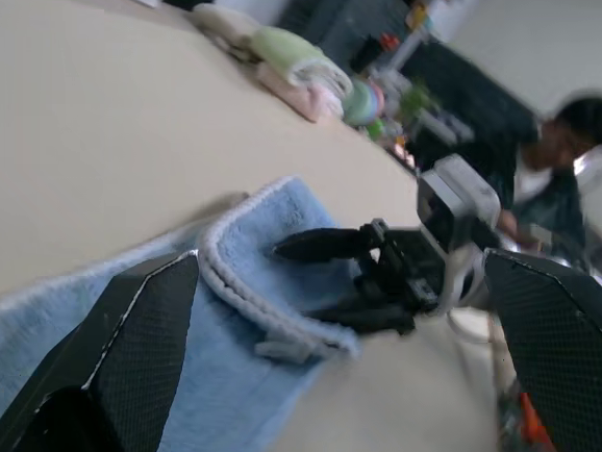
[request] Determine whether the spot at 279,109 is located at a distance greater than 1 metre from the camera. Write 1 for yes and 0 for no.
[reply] 0
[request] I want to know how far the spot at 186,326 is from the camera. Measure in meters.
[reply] Approx. 0.095 metres.
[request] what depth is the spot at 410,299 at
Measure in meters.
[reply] Approx. 0.259 metres.
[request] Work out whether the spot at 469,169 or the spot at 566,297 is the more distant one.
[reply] The spot at 469,169.
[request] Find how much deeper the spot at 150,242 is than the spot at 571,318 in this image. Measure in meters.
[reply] Approx. 0.153 metres.
